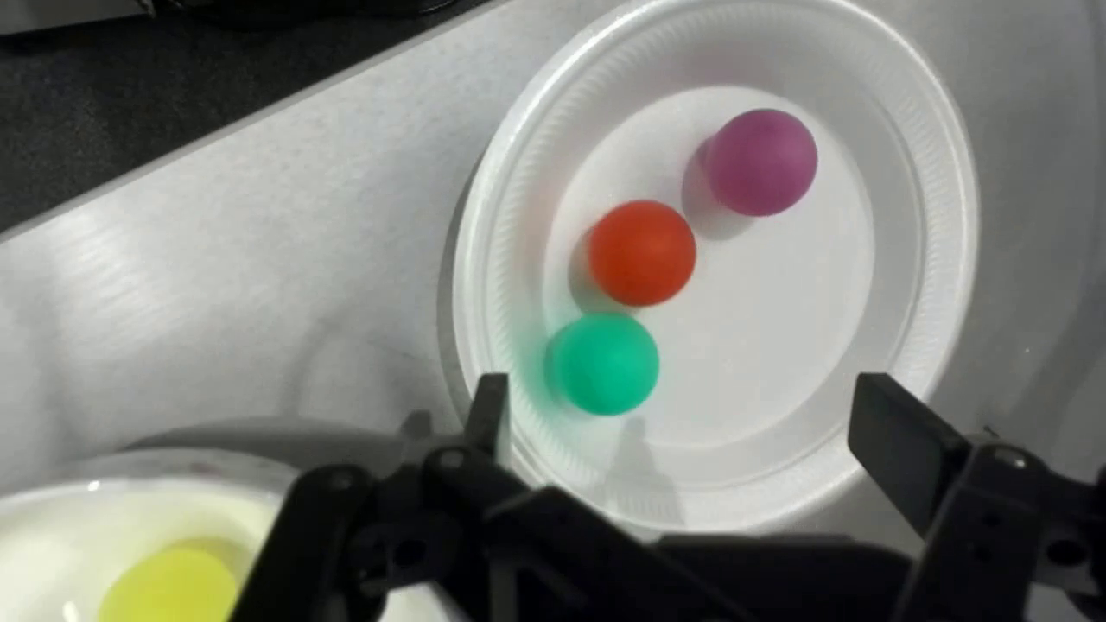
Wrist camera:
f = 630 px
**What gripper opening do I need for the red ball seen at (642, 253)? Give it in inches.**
1.6 inches.

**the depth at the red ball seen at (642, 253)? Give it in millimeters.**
223 millimeters.

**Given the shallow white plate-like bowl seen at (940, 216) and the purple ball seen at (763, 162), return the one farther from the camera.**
The shallow white plate-like bowl.

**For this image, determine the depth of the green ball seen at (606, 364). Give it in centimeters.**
22.5 centimeters.

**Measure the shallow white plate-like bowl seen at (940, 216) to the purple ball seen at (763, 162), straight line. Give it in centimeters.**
9.5 centimeters.

